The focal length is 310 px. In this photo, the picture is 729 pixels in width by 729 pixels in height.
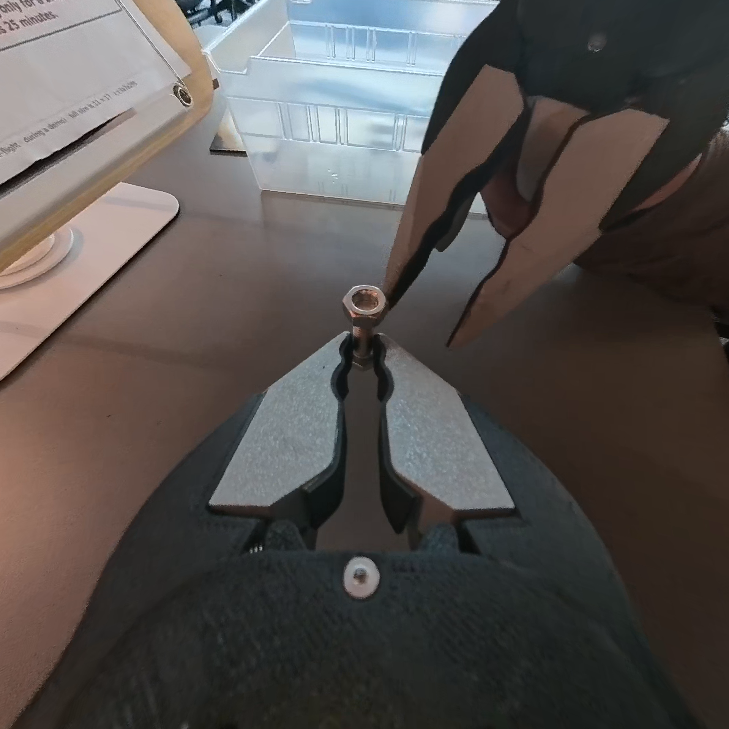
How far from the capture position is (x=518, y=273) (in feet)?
0.368

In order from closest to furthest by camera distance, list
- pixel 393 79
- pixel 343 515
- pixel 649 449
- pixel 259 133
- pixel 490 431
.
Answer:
pixel 490 431 < pixel 343 515 < pixel 649 449 < pixel 393 79 < pixel 259 133

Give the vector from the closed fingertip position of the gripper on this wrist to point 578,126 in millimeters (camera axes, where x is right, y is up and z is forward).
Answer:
(76, 70, -44)

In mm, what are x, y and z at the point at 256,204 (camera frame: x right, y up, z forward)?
(-104, 154, 295)

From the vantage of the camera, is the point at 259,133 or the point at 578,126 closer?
the point at 578,126

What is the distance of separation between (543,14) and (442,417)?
0.495 feet

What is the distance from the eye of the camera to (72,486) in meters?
0.163

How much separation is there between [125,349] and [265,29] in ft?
1.070

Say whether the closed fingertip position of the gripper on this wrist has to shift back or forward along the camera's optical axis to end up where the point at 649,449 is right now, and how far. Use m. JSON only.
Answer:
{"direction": "forward", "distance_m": 0.031}

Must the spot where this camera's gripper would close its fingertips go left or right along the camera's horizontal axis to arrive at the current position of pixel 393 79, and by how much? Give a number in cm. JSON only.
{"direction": "right", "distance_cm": 2.1}

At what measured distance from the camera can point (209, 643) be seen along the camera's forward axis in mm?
43

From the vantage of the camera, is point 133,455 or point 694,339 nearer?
point 133,455

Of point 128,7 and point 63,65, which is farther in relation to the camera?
point 128,7

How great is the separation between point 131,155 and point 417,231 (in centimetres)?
18.2

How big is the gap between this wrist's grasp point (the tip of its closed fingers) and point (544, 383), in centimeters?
13.5

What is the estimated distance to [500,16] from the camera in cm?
11.9

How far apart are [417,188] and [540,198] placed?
0.047 metres

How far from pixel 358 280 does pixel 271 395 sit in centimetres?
17.4

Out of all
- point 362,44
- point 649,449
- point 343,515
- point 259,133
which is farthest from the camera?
point 362,44

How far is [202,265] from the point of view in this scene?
25.1 centimetres

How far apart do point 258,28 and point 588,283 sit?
0.370 metres

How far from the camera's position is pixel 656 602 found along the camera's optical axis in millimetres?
146

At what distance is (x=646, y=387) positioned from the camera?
0.675 feet

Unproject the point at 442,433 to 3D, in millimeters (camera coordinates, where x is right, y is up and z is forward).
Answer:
(21, -18, 82)

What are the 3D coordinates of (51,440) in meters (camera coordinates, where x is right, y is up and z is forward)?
(-0.179, -0.043, 0.175)

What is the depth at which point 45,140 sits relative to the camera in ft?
0.506

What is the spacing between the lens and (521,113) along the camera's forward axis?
0.115 meters
